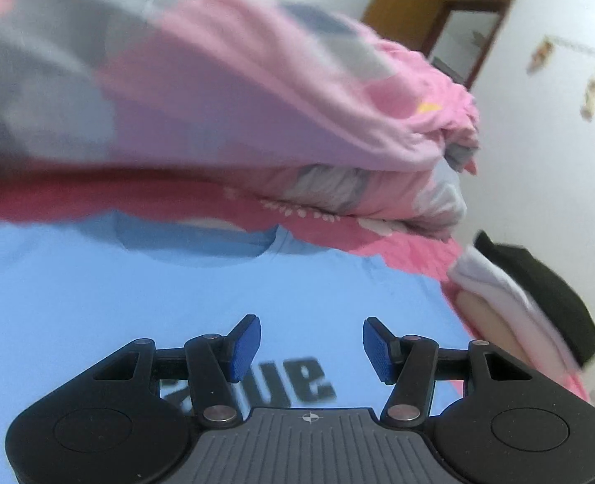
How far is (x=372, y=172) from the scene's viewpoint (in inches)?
20.38

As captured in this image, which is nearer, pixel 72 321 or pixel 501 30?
pixel 72 321

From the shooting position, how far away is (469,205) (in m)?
1.50

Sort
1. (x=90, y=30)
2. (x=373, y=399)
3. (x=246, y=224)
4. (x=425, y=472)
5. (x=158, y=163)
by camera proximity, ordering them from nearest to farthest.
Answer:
1. (x=425, y=472)
2. (x=90, y=30)
3. (x=373, y=399)
4. (x=158, y=163)
5. (x=246, y=224)

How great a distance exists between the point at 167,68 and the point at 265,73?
8.3 cm

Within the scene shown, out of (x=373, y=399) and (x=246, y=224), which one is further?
(x=246, y=224)

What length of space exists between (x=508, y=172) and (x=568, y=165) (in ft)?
1.15

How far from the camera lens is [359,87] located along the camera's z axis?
31.2 cm

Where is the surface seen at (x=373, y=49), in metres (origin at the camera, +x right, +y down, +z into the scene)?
(0.083, -0.220, 0.298)

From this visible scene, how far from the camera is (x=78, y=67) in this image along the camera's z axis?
178mm

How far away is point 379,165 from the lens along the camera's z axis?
39.8 centimetres

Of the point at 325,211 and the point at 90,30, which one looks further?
the point at 325,211

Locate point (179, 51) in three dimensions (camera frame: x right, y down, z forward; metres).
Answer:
(-0.094, -0.150, 0.200)

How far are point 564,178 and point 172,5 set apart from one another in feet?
5.08

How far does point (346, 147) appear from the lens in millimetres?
327

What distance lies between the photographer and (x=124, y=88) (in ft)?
0.69

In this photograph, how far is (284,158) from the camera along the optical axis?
345 millimetres

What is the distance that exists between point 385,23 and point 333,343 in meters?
2.26

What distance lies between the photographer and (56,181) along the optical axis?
0.28m

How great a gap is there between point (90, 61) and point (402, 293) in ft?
1.55

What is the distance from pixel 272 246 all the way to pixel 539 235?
4.411 ft

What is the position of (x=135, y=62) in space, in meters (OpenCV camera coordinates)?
(-0.132, -0.145, 0.195)

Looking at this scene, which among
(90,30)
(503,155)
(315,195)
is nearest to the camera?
(90,30)
